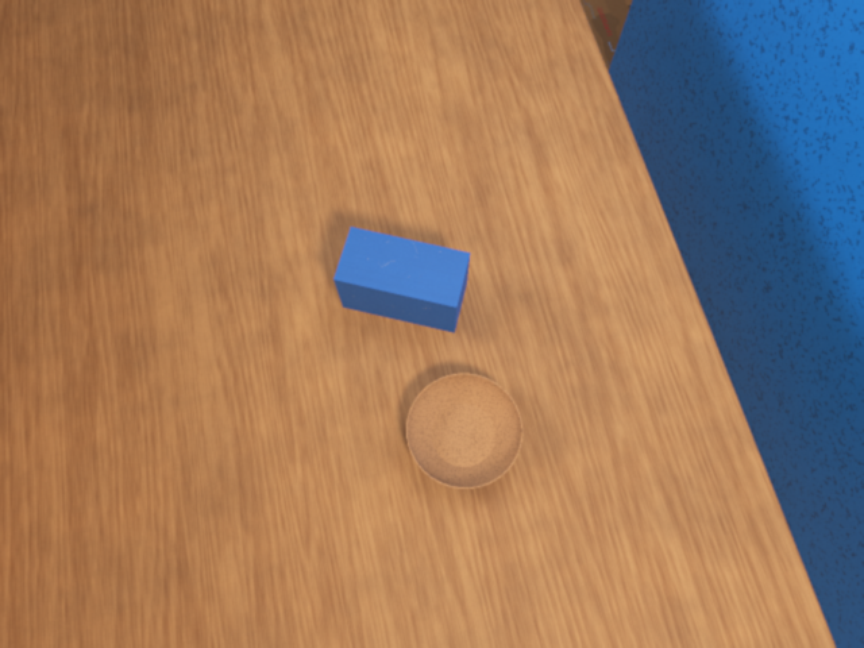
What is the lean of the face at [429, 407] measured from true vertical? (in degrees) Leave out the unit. 48
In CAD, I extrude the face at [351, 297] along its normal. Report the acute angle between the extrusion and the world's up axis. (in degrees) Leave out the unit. 90
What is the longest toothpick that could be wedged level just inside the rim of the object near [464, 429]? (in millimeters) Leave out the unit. 99
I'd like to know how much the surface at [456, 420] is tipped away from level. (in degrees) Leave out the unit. 0
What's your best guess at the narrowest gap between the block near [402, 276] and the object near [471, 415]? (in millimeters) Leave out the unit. 48
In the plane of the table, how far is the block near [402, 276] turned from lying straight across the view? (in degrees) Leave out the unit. 14
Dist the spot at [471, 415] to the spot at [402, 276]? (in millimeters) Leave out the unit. 141
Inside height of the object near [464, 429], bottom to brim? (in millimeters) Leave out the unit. 23
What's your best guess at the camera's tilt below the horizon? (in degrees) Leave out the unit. 69
